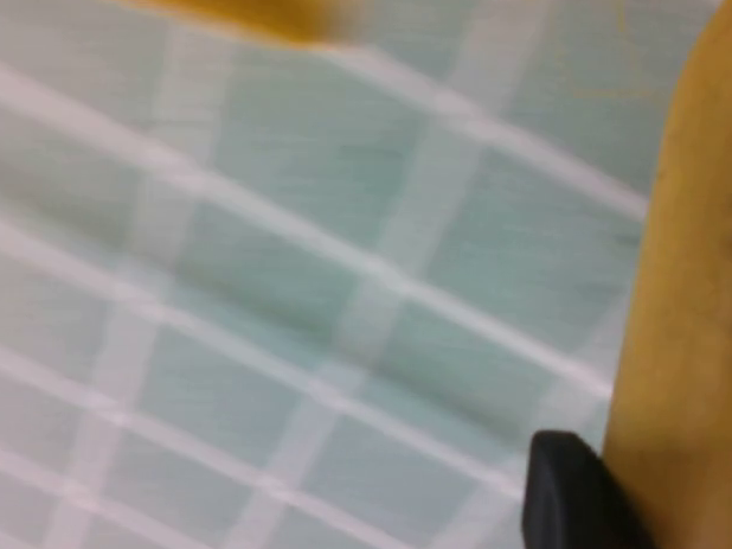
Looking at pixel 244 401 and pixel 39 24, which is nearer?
pixel 39 24

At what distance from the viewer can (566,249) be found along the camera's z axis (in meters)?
0.149

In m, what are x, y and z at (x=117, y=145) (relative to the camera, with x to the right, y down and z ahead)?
(-0.052, -0.027, 0.153)

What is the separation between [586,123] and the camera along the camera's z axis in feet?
0.445

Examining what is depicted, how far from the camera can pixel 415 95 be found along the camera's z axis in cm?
13.8

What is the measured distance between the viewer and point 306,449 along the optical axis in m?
0.191

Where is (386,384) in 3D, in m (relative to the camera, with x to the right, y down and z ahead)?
(0.005, 0.027, 0.175)

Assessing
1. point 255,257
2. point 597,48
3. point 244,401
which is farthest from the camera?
point 244,401

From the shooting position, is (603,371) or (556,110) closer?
(556,110)

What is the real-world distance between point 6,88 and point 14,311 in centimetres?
6.0

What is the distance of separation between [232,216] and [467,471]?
8.8 centimetres

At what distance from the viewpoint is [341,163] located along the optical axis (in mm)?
147

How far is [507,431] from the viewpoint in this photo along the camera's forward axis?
176mm

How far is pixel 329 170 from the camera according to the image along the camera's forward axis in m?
0.148

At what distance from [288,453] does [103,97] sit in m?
0.101

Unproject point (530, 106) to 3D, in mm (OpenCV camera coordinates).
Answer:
(30, -31, 135)

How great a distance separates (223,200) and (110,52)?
0.036 m

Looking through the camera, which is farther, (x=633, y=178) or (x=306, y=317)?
(x=306, y=317)

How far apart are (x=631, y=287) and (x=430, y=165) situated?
0.163 ft

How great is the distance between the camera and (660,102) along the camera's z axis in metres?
0.132

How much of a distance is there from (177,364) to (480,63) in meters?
0.105

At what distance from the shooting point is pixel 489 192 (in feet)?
0.477

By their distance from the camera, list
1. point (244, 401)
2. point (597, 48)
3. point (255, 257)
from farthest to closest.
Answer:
1. point (244, 401)
2. point (255, 257)
3. point (597, 48)
